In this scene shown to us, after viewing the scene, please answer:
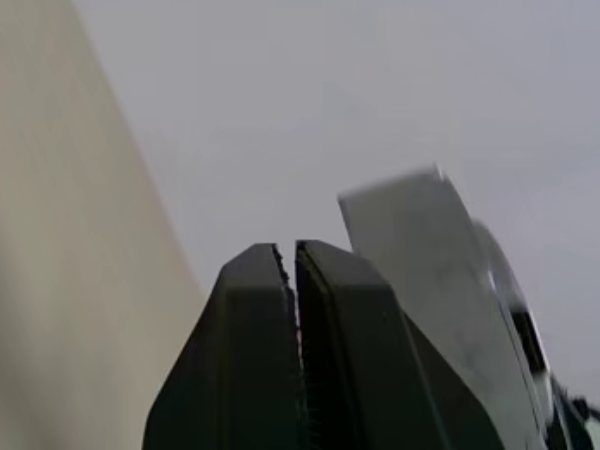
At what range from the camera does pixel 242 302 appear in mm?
77

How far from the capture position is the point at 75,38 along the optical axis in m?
0.603

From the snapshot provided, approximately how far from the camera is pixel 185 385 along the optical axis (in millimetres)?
69

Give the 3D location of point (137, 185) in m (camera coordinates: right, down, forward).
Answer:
(-0.162, -0.039, 0.665)

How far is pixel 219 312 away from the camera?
76 millimetres

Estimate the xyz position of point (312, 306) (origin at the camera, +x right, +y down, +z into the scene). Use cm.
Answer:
(0.1, 1.0, 8.2)

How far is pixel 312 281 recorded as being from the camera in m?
0.083

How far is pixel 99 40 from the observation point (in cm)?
64.5

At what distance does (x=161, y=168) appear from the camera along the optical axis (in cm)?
70.0

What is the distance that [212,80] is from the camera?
67.5 centimetres

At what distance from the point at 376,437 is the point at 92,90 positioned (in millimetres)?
601

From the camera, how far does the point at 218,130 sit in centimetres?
69.4

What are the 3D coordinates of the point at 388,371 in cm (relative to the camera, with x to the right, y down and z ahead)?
(0.9, 1.4, 6.9)

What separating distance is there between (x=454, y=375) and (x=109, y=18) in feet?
2.092
